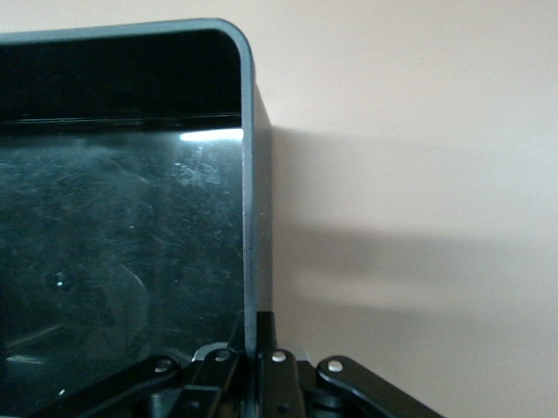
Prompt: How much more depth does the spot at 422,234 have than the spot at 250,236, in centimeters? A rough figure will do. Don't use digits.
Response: Ten centimetres.

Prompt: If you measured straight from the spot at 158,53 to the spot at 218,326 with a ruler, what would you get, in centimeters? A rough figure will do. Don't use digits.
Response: Seventeen centimetres.

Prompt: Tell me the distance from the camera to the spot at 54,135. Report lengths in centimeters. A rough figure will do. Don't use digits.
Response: Twenty-three centimetres.

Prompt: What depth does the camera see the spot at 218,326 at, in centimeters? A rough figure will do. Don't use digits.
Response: Twenty-three centimetres.

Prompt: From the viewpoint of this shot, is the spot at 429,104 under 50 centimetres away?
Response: Yes.

